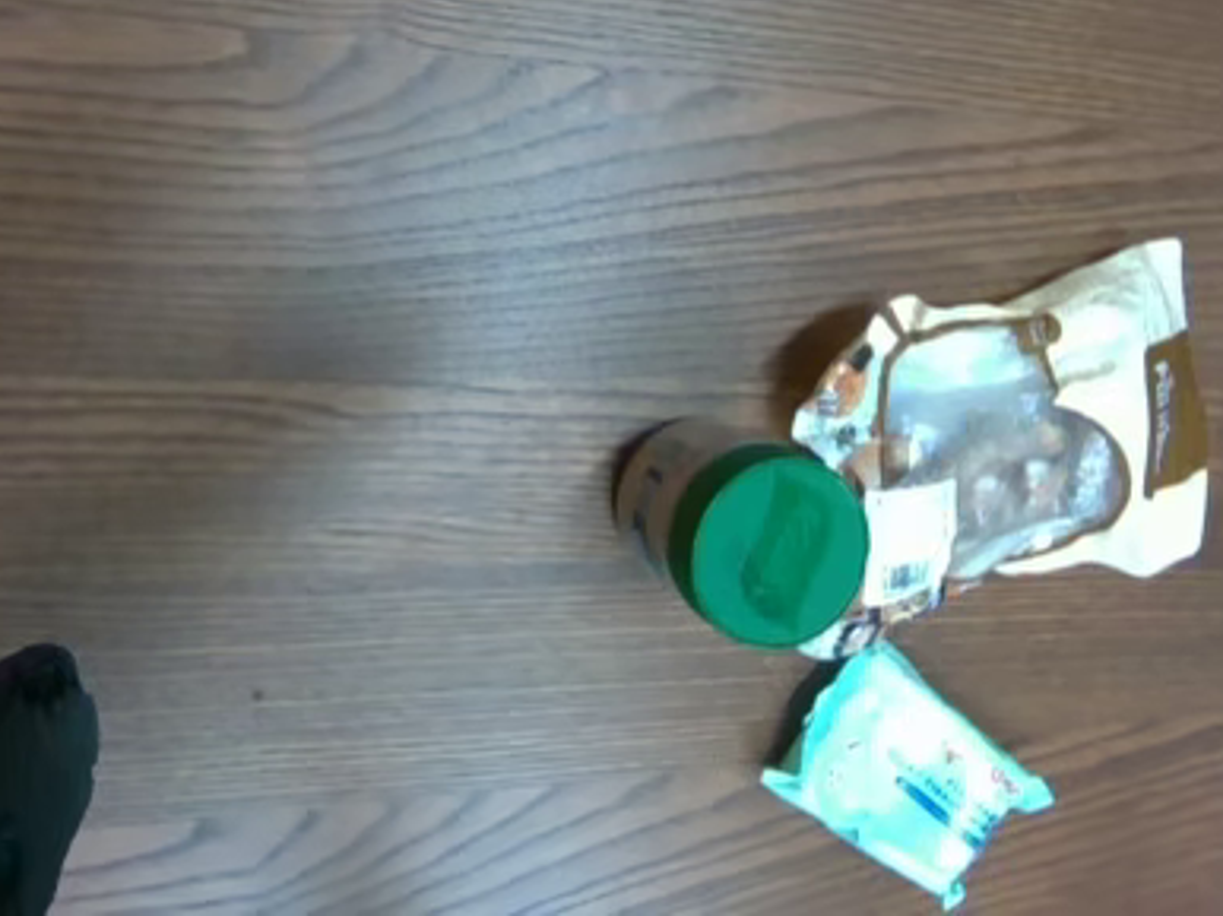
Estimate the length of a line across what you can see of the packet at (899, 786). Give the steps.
True size ≈ 7.0 cm
Endpoints: (852, 841), (961, 718)
Apparent size = √((961 - 852)² + (841 - 718)²) = 164 px
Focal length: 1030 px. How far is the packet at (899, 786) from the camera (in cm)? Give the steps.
Distance = focal length × true size / apparent size = 1030 × 7.0 / 164 = 44.0 cm
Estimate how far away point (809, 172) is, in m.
0.42
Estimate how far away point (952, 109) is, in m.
0.44
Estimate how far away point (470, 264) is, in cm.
38.5
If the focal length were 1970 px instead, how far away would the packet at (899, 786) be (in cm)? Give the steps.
Distance = focal length × true size / apparent size = 1970 × 7.0 / 164 = 84.1 cm
